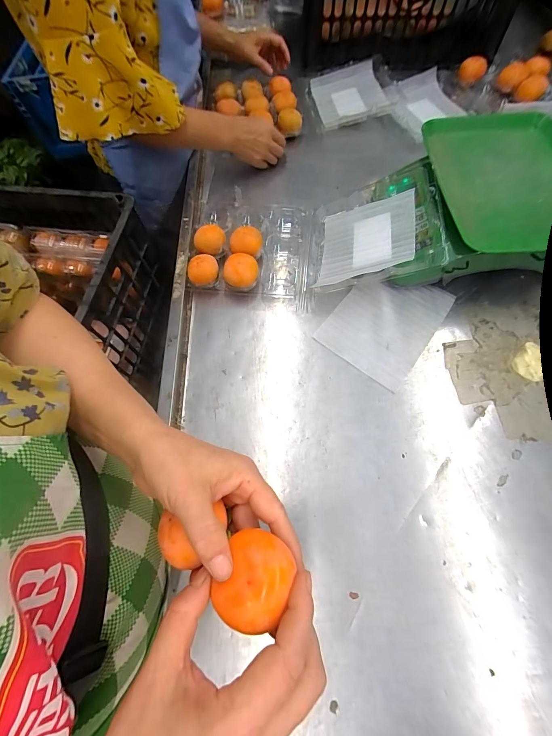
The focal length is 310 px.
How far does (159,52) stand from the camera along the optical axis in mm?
562

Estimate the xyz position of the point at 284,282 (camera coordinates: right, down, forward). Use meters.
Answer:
(0.015, -0.149, 0.550)

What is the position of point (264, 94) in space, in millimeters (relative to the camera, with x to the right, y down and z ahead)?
(-28, -669, 770)

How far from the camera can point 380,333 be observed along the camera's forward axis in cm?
50.3

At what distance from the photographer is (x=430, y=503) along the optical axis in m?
0.405

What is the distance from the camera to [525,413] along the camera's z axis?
0.453 m

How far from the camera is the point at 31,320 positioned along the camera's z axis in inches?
10.53

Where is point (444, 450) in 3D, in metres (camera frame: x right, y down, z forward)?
(0.232, 0.113, 0.434)

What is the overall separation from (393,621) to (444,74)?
1191mm

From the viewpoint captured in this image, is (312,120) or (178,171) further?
(312,120)

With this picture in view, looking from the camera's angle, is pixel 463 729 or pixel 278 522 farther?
pixel 463 729

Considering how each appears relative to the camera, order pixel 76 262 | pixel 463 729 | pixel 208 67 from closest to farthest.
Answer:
pixel 463 729 → pixel 76 262 → pixel 208 67

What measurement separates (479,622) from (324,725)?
0.651 feet

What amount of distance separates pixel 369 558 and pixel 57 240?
2.620 feet

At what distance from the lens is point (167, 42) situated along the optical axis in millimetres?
630

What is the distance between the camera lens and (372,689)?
0.334 metres

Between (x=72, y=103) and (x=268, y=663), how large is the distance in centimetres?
68.5

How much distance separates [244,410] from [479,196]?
1.608ft

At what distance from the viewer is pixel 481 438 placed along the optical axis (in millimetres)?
440

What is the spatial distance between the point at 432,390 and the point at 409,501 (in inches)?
6.44

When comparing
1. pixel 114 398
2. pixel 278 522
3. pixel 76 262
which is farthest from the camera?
pixel 76 262

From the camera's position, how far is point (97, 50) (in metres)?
0.446

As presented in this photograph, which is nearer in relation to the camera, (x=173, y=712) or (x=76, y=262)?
(x=173, y=712)
